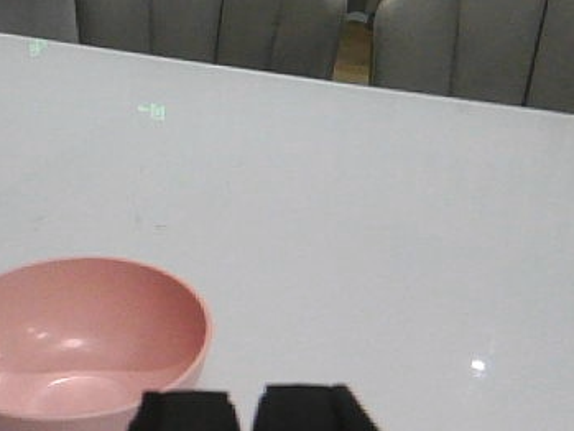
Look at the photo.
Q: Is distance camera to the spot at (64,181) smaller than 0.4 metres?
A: No
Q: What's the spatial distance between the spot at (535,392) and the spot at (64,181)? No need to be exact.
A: 0.4 metres
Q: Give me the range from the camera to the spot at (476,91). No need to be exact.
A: 1.3 metres
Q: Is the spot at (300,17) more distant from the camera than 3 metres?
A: No
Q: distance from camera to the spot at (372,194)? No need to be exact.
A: 0.7 metres
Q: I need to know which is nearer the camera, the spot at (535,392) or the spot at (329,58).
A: The spot at (535,392)
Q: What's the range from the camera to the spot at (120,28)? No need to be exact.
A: 1.4 metres
